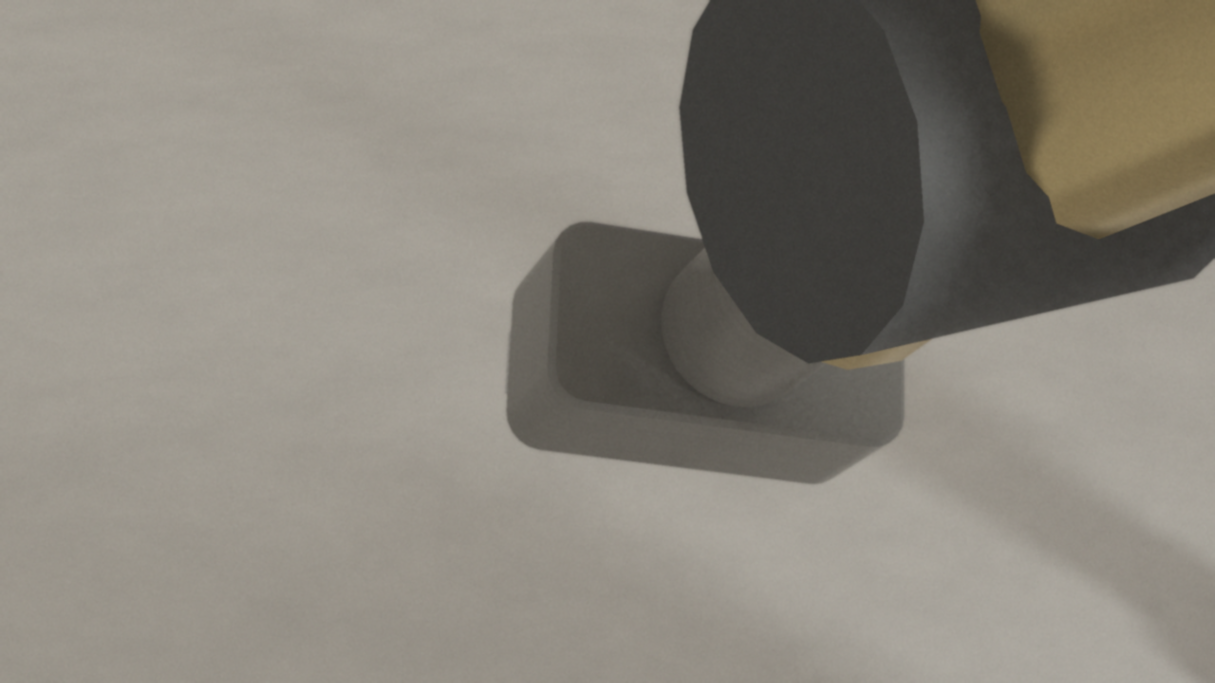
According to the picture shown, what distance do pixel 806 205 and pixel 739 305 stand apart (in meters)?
0.037

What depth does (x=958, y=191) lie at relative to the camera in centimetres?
42.7

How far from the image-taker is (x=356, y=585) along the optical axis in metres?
0.899

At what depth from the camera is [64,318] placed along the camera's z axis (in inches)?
45.98

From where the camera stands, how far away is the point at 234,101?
5.107 ft

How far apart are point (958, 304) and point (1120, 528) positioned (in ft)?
1.775

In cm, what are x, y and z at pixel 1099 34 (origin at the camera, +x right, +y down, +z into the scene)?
(9.1, -5.7, 41.1)

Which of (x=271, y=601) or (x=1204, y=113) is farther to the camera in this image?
(x=271, y=601)

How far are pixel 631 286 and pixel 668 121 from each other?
0.934m

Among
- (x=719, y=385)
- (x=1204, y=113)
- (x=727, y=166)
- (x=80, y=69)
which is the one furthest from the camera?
(x=80, y=69)

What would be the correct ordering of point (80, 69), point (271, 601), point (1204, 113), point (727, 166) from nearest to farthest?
point (1204, 113) → point (727, 166) → point (271, 601) → point (80, 69)

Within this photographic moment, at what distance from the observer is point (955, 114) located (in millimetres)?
424

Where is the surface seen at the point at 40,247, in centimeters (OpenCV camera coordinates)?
(-32.5, -5.4, 127.0)

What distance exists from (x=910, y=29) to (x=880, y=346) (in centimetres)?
6.5

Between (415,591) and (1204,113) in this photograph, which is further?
(415,591)

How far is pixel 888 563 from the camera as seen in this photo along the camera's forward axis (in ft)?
3.033

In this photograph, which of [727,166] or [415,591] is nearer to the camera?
[727,166]

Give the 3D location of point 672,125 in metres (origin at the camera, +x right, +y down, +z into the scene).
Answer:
(0.045, -0.148, 1.520)

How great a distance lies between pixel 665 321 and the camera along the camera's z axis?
597mm

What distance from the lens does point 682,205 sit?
1359mm

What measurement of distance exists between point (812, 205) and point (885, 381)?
0.174 meters

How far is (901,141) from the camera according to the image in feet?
1.394

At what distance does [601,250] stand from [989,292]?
0.177 meters
